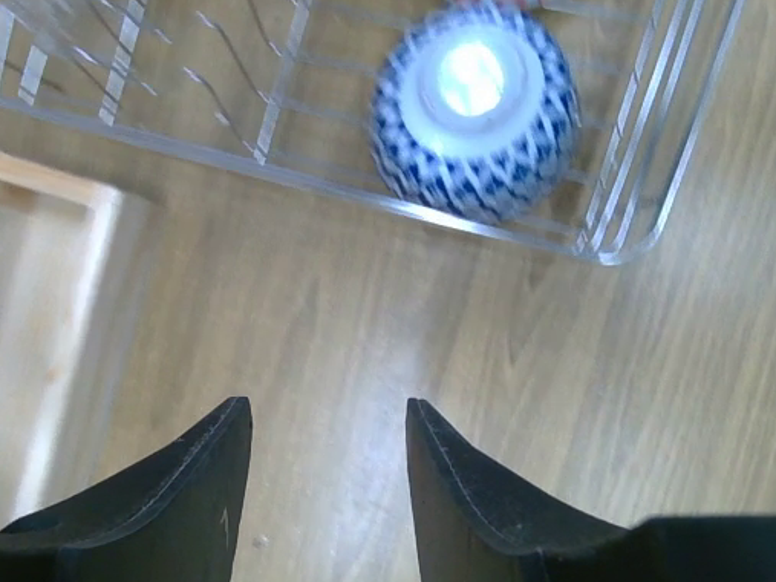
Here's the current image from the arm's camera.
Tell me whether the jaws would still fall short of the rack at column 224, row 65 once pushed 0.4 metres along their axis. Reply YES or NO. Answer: NO.
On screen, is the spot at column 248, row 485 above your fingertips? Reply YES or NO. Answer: NO.
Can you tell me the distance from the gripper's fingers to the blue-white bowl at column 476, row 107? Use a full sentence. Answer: The blue-white bowl is located 0.192 metres from the end effector's fingertips.
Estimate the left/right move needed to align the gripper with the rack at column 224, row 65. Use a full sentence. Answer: Measured sideways from the fingers, the position of the rack at column 224, row 65 is 0.078 metres to the left.
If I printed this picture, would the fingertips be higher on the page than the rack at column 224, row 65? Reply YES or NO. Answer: NO.
